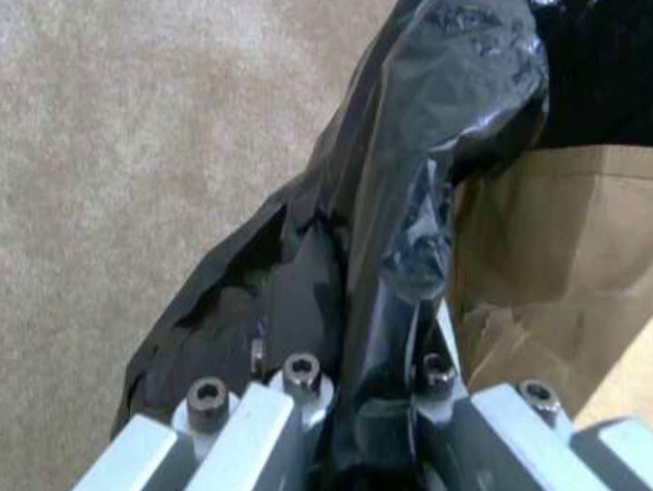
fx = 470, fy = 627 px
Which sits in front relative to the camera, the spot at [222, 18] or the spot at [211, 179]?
the spot at [211, 179]

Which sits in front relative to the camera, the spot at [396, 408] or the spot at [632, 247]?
the spot at [396, 408]

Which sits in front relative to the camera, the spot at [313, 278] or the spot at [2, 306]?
the spot at [313, 278]

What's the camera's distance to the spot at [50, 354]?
0.426 meters

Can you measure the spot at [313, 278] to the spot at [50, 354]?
0.409 meters

